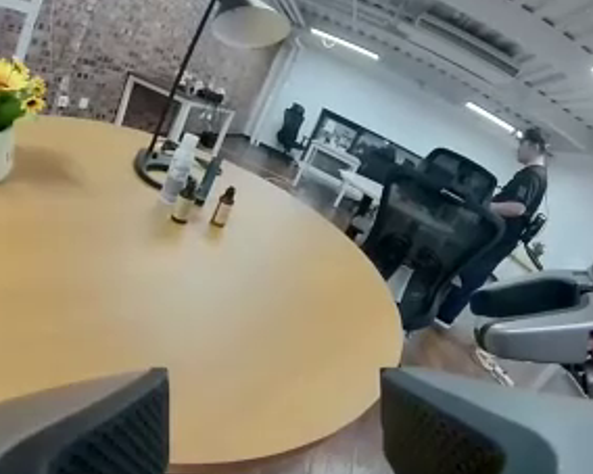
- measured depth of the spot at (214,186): 79.8 cm.
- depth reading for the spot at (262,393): 31.1 cm.
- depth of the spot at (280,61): 499.6 cm.
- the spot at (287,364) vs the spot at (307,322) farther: The spot at (307,322).
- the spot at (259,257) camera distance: 57.5 cm.
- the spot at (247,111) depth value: 594.6 cm.
